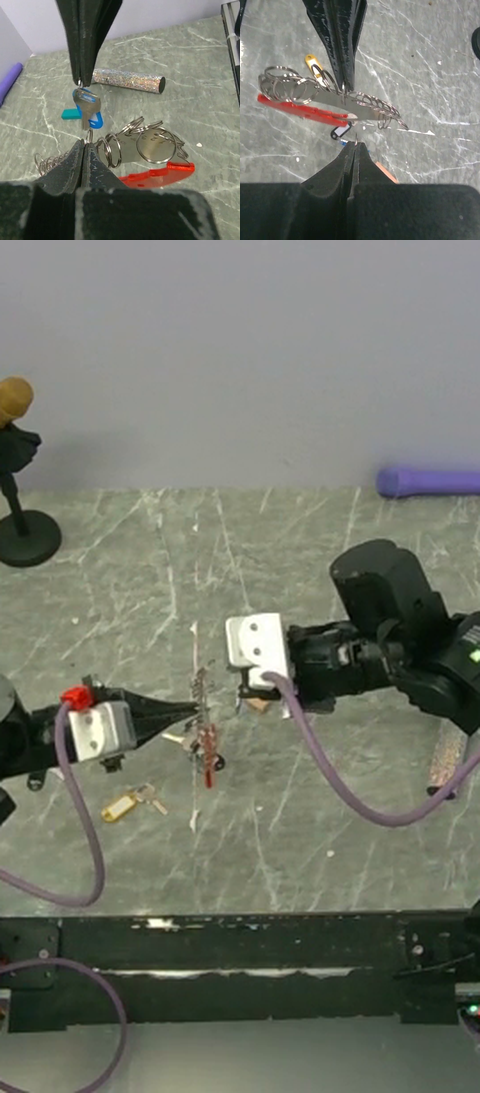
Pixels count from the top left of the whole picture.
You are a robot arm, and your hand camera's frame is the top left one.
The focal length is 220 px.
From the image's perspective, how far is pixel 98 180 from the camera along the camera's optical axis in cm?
8.3

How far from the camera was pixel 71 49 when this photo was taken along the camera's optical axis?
143mm

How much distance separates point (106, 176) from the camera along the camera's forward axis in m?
0.09

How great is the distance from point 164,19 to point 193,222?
760mm

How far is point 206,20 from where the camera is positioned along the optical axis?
64.2 centimetres

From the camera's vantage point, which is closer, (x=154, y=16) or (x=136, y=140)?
(x=136, y=140)

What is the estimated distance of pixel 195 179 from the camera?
0.37m

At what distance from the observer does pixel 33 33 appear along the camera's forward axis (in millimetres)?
817

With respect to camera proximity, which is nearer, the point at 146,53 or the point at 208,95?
the point at 208,95

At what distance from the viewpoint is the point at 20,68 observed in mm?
797

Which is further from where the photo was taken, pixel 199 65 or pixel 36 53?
pixel 36 53

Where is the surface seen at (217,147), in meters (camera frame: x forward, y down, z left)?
(0.398, 0.048, -0.168)

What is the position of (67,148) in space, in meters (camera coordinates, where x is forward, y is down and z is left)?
(0.494, 0.066, 0.123)

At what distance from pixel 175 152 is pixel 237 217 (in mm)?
246

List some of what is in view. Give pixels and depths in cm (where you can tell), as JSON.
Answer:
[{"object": "blue tag", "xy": [99, 121]}, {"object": "keyring", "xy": [143, 145]}, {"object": "teal block", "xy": [70, 114], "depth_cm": 54.8}]

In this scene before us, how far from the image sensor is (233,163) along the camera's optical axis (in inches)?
14.66

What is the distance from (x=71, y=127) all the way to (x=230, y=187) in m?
0.35

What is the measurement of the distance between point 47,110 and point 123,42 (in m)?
0.33
